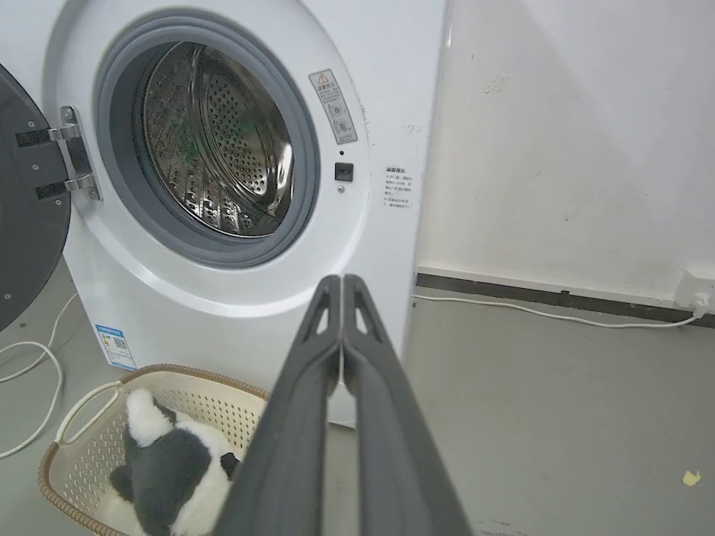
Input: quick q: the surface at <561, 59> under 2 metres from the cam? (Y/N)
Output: Y
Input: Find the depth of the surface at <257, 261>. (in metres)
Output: 0.533 metres
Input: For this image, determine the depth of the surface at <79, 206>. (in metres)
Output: 0.548 metres
